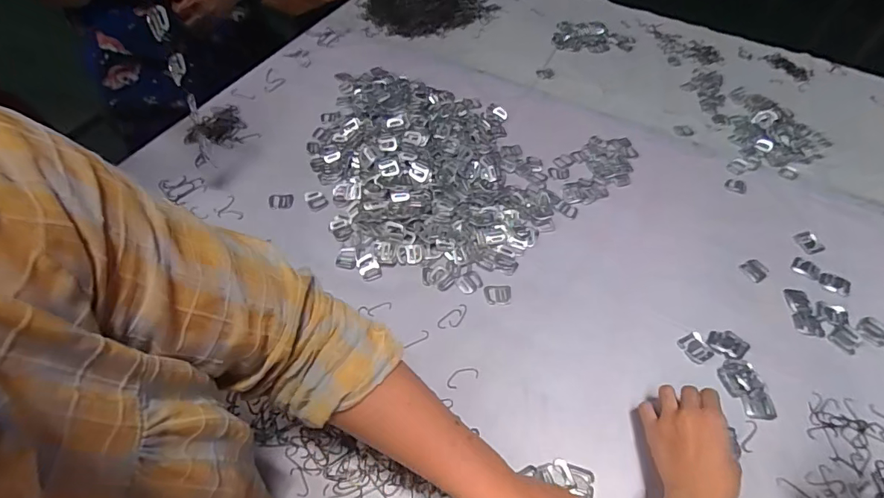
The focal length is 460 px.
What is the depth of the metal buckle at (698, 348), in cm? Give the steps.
Edges: (684, 335), (705, 362)
Physical span: about 4.0 cm
Span in pixels = sqrt((705 - 684)^2 + (362 - 335)^2) = 34 px
Depth = focal length * physical span / span in pixels = 460 * 4.0 / 34 = 54.1 cm
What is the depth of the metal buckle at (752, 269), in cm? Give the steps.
Edges: (744, 261), (765, 278)
Physical span: about 3.6 cm
Span in pixels = sqrt((765 - 744)^2 + (278 - 261)^2) = 27 px
Depth = focal length * physical span / span in pixels = 460 * 3.6 / 27 = 61.3 cm
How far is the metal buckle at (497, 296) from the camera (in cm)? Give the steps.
Edges: (483, 295), (511, 295)
Physical span: about 3.5 cm
Span in pixels = 511 - 483 = 28 px
Depth = focal length * physical span / span in pixels = 460 * 3.5 / 28 = 57.5 cm
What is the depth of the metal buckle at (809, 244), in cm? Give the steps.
Edges: (800, 232), (817, 253)
Physical span: about 3.9 cm
Span in pixels = sqrt((817 - 800)^2 + (253 - 232)^2) = 27 px
Depth = focal length * physical span / span in pixels = 460 * 3.9 / 27 = 66.4 cm
